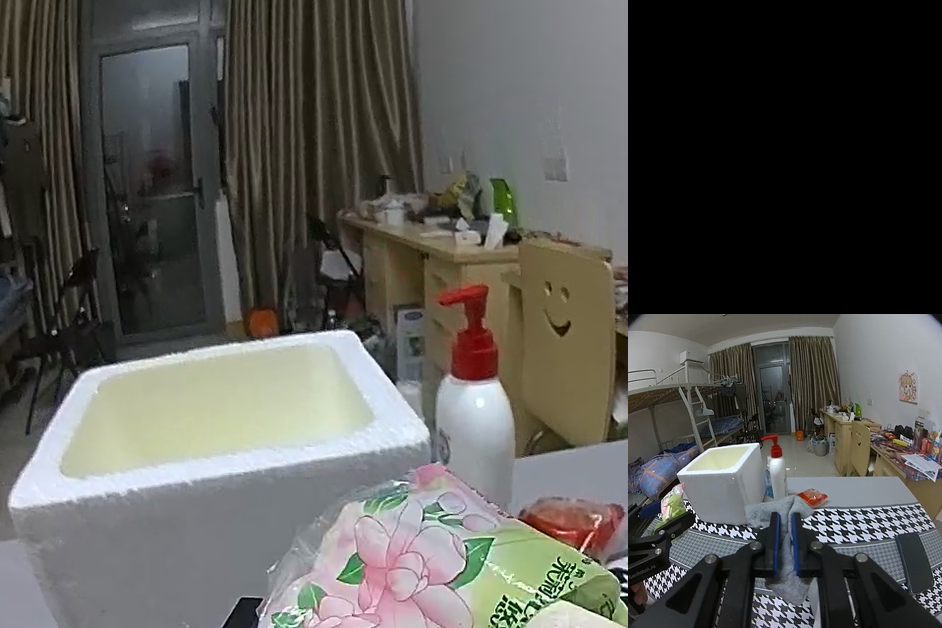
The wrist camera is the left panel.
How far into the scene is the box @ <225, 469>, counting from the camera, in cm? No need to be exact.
The box @ <225, 469> sits about 23 cm away.
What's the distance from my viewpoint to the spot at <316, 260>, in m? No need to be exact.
Around 3.39 m.
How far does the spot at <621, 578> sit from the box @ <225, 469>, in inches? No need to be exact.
Somewhere around 12 in.
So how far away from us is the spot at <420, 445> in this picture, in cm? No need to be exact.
That's 23 cm.
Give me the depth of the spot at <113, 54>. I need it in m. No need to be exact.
Around 3.57 m.
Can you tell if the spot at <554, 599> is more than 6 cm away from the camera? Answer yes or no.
yes
